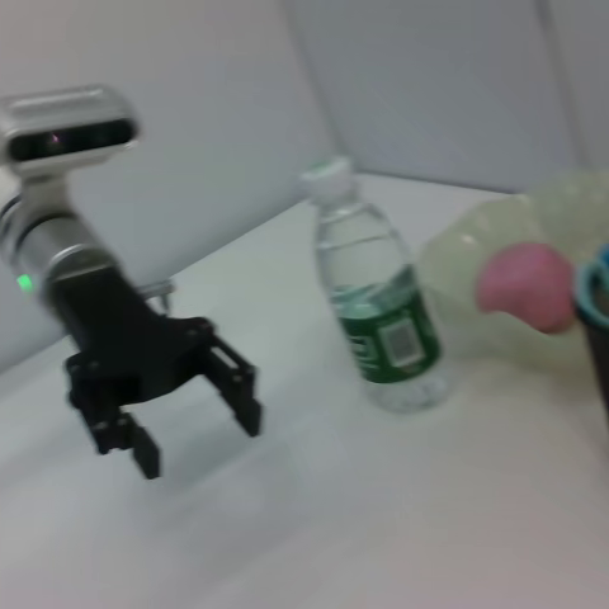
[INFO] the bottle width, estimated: 59 millimetres
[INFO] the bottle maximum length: 179 millimetres
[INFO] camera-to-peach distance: 515 millimetres
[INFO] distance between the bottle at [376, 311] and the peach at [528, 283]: 110 millimetres
